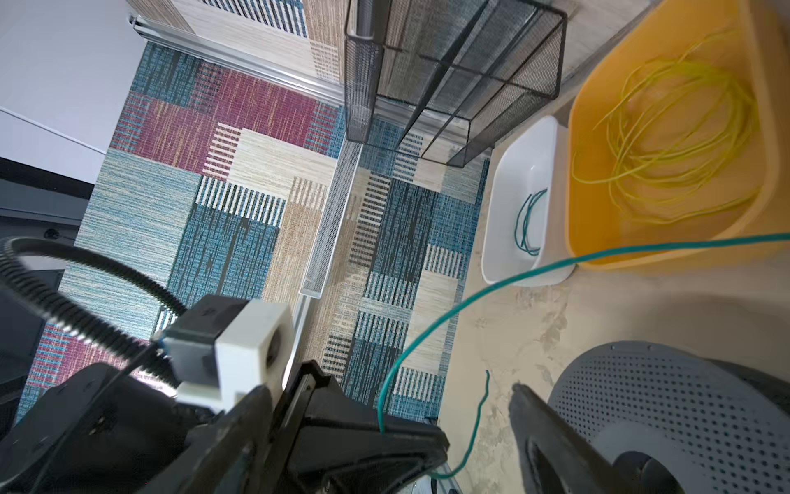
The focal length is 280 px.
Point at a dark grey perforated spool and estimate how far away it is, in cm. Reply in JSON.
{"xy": [646, 398], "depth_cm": 20.2}
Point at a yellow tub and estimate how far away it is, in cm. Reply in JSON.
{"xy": [681, 21], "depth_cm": 27.3}
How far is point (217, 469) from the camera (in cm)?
6.7
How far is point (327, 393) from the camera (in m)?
0.18
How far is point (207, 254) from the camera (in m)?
0.70
